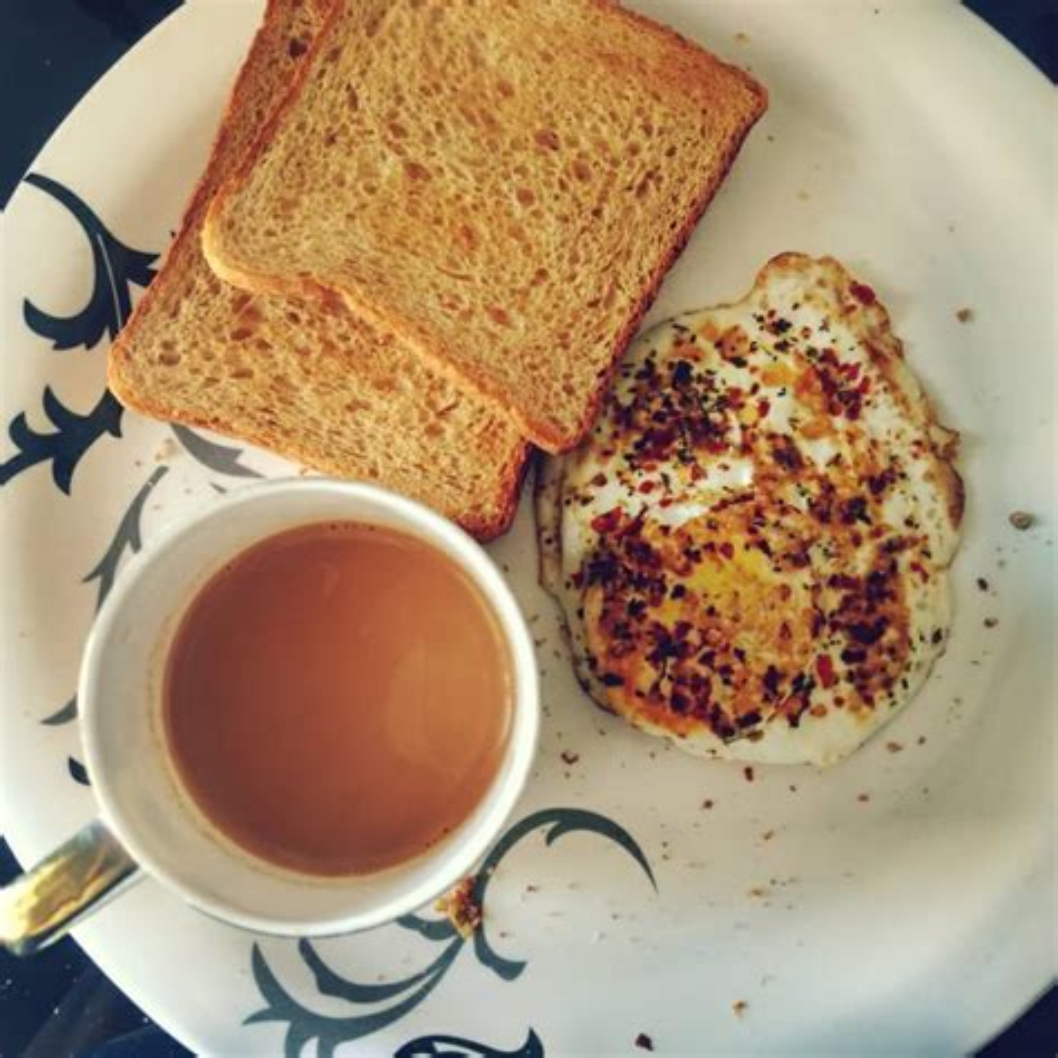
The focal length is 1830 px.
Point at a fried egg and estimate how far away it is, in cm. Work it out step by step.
Position in the image: (760, 527)
Opposite edges: (715, 755), (809, 260)
Size in the image = sqrt((809 - 715)^2 + (755 - 260)^2) = 504 px
Actual size: about 11.0 cm
Distance from the camera = focal length * actual size / size in the image = 1830 * 11.0 / 504 = 39.9 cm
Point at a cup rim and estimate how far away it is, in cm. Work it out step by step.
Position in the image: (507, 768)
Opposite edges: (83, 719), (539, 688)
Size in the image = sqrt((539 - 83)^2 + (719 - 688)^2) = 457 px
Actual size: about 8.6 cm
Distance from the camera = focal length * actual size / size in the image = 1830 * 8.6 / 457 = 34.4 cm
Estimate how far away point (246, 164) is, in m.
0.388
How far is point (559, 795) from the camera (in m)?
0.397
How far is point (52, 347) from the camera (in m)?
0.394
